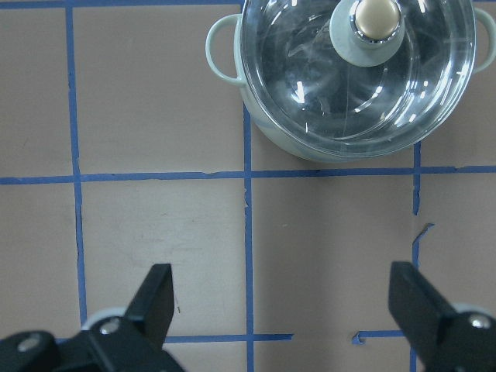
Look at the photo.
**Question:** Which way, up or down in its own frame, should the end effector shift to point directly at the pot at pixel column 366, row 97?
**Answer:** up

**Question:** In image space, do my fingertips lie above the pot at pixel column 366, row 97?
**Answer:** no

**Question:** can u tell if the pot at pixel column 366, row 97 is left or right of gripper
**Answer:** right

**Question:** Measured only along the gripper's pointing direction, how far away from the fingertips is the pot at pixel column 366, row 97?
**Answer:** 26 centimeters

